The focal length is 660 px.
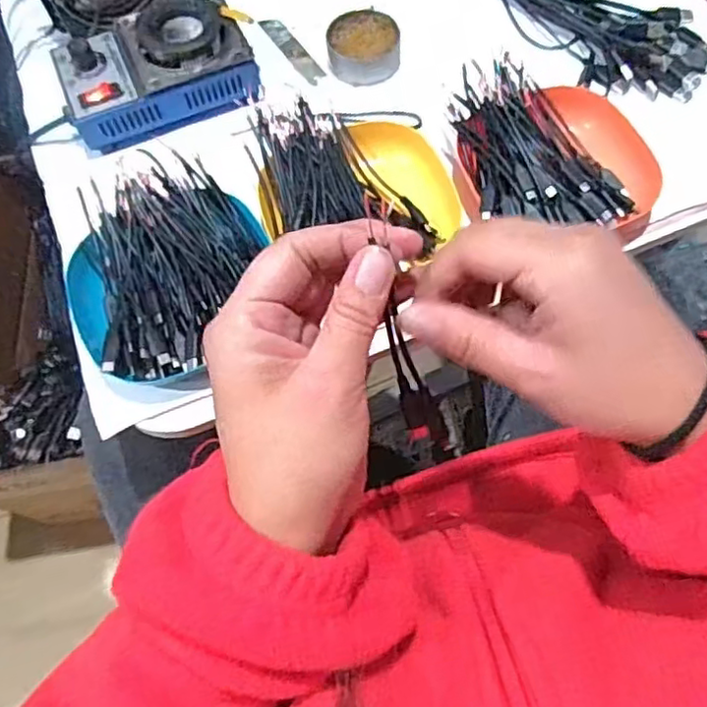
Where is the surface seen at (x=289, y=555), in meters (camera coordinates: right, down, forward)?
(-0.022, 0.072, 0.240)

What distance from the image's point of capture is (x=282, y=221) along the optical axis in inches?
18.67

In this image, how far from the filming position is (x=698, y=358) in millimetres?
243

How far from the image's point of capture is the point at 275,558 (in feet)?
0.782

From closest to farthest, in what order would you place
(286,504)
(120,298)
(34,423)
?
(286,504) → (120,298) → (34,423)

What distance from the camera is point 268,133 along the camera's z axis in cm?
49.1

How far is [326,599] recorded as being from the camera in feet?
0.798

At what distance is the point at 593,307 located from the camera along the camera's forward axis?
23.3 cm

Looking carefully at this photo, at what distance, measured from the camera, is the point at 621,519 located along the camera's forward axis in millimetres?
276

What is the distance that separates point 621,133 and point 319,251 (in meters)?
0.342

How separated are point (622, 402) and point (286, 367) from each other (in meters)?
0.125

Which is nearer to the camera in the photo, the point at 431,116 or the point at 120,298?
the point at 120,298

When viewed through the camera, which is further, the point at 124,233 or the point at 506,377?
the point at 124,233

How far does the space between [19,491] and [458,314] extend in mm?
663

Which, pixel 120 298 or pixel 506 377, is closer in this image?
pixel 506 377

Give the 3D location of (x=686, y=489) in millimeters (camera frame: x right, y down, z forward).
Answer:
(129, 53, 249)

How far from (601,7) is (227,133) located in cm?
35.6

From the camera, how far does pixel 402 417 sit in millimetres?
853

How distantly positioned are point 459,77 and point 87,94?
294 mm

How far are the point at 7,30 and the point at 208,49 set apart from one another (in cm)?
23.2

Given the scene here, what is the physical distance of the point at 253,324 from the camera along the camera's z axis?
24.2 centimetres

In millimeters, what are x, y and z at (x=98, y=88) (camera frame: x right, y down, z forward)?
(-200, -210, 524)

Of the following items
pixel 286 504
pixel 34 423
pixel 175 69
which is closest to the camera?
pixel 286 504
